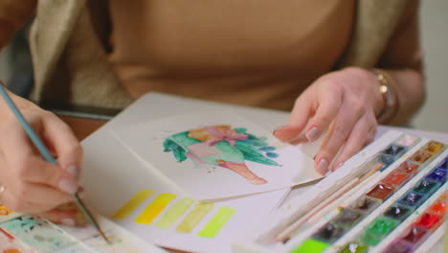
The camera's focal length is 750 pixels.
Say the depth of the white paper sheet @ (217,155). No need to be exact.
I'd estimate 699 mm.
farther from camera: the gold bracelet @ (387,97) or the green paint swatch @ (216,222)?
Looks like the gold bracelet.
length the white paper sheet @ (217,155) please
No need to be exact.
About 197 mm, I think.
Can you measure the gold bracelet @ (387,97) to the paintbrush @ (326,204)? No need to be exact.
Roughly 283 mm in a straight line.
